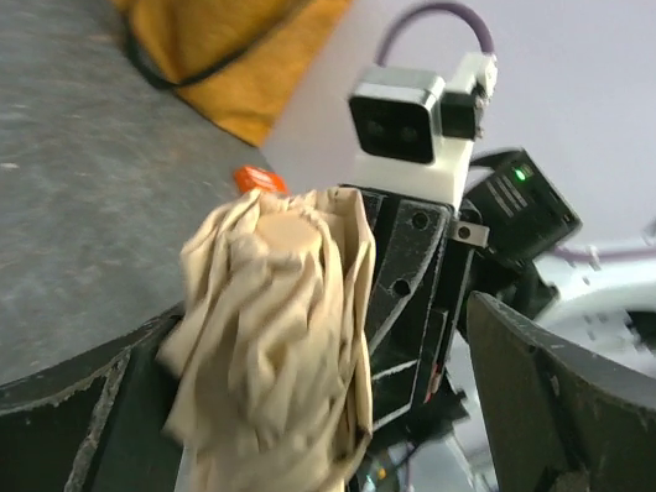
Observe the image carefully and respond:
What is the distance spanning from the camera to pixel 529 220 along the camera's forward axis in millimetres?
277

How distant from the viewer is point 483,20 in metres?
0.76

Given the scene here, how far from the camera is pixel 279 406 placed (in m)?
0.12

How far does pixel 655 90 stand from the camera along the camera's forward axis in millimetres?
697

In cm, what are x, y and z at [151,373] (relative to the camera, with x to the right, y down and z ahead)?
(-3.8, 2.8, 10.6)

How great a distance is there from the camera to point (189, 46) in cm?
65.2

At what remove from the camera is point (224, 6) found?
61.1 centimetres

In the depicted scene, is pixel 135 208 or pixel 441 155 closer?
pixel 441 155

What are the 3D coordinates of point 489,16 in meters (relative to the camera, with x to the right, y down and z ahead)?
(0.256, -0.364, 0.753)

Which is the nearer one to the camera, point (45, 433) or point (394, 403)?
point (45, 433)

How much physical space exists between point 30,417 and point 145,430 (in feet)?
0.13

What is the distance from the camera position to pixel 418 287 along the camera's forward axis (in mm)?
225

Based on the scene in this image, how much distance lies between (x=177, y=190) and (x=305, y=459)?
492 mm

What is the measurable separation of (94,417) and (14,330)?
0.29 metres

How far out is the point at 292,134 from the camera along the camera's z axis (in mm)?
876

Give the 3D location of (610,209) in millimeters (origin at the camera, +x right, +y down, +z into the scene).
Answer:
(444, -57, 741)

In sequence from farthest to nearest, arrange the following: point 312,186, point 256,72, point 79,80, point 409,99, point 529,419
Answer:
point 312,186 → point 256,72 → point 79,80 → point 409,99 → point 529,419

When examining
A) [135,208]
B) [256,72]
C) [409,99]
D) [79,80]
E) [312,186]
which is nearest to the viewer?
[409,99]

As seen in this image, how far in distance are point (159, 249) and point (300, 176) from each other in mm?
434

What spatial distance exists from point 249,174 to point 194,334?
61.0 centimetres

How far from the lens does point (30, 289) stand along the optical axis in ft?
1.14

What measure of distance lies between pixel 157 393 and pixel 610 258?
399 millimetres

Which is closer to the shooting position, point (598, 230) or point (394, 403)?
point (394, 403)
